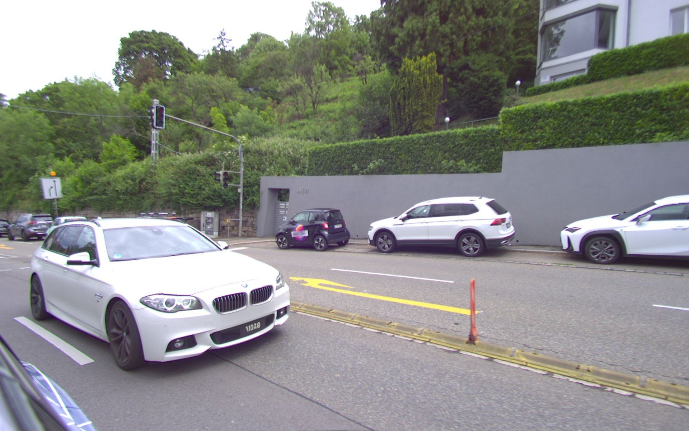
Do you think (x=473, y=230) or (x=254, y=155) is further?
(x=254, y=155)

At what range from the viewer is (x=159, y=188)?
2221 cm

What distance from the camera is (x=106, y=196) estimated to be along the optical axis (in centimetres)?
2536

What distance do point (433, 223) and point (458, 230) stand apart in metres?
0.77

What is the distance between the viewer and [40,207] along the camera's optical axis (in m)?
29.4

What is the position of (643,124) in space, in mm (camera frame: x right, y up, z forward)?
(8862, 2542, 10432)

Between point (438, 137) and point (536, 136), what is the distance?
354 cm

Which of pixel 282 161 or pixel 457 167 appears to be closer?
pixel 457 167

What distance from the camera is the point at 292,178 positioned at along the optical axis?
1841 cm

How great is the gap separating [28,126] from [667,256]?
49458 millimetres

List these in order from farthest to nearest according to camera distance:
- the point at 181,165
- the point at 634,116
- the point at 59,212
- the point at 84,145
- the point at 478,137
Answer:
the point at 84,145 > the point at 59,212 > the point at 181,165 > the point at 478,137 > the point at 634,116

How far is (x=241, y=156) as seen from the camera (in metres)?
19.2

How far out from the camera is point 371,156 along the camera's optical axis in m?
16.4

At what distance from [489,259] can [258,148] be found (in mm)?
15307

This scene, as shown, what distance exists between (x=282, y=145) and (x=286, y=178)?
5.40 m

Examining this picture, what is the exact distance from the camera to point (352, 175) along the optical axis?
1692 centimetres

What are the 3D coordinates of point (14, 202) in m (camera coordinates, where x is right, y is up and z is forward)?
(-32.30, 1.10, 35.59)

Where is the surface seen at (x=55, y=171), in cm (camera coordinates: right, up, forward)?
(-2566, 377, 3238)

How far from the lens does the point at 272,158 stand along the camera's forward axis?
21109 millimetres

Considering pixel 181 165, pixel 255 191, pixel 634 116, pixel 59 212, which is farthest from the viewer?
pixel 59 212

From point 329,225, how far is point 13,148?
39.2 meters

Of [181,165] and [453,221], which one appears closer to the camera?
[453,221]

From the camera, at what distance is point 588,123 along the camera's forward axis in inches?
445
